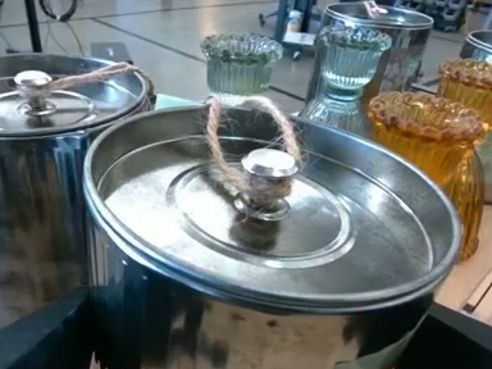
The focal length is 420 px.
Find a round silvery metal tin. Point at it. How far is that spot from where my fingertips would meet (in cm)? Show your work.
Where the fingertips would meet: at (242, 306), depth ≈ 11.0 cm
Round silvery metal tin: at (360, 249), depth ≈ 8.1 cm
Ahead = object depth − fingertip depth = 8.1 − 11.0 = -2.9 cm
Right of the fingertips ≈ 2.0 cm
Down from the fingertips ≈ -1.6 cm
Straight-line distance = √(ahead² + right² + down²) = √((-2.9)² + 2.0² + (-1.6)²) = 3.9 cm
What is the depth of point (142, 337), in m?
0.075
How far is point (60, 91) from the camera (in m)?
0.145
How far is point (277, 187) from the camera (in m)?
0.083
